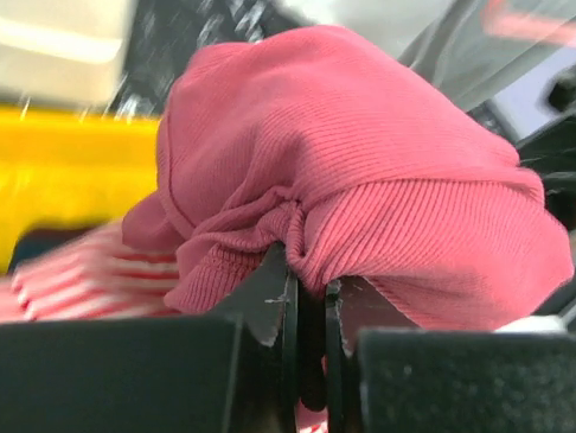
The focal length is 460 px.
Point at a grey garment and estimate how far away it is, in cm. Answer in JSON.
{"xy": [472, 64], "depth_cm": 48.8}
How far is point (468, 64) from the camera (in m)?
0.488
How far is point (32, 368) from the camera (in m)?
0.031
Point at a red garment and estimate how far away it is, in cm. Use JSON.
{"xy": [301, 139], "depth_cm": 14.1}
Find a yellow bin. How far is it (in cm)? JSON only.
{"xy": [27, 171], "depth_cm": 39.4}
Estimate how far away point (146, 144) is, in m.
0.417
